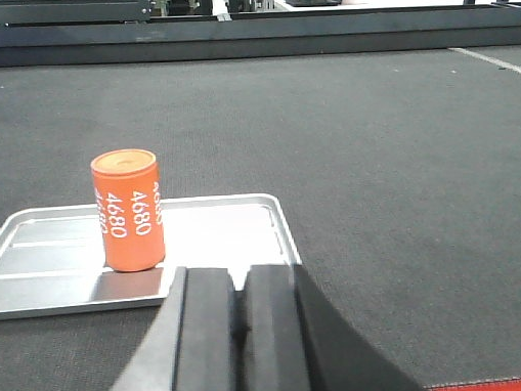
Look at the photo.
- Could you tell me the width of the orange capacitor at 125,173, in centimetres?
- approximately 4.4 cm
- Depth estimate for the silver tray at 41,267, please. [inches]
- approximately 15.5 in
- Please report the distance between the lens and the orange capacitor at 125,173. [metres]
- approximately 0.355 m
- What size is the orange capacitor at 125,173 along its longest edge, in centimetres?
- approximately 9.2 cm
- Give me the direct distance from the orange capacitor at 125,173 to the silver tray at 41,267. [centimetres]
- approximately 11.1 cm
